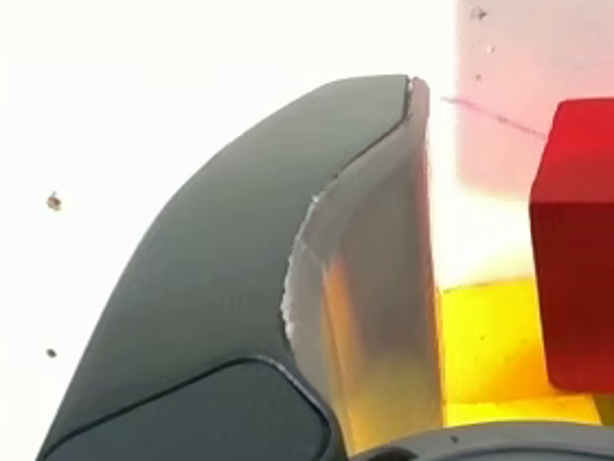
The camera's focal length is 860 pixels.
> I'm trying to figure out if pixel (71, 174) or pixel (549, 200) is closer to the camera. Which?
pixel (549, 200)
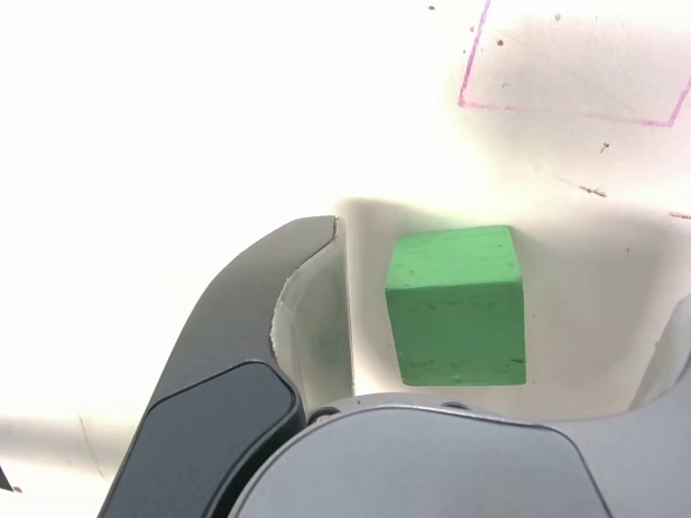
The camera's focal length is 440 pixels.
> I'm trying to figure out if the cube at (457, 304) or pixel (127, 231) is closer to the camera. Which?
cube at (457, 304)
